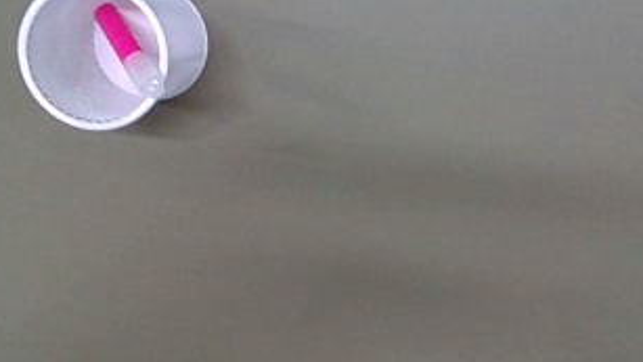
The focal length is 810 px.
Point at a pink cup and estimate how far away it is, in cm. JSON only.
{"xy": [86, 55], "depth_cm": 54.7}
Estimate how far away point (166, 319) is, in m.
0.61
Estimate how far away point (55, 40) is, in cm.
50.7
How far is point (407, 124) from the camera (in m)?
0.56
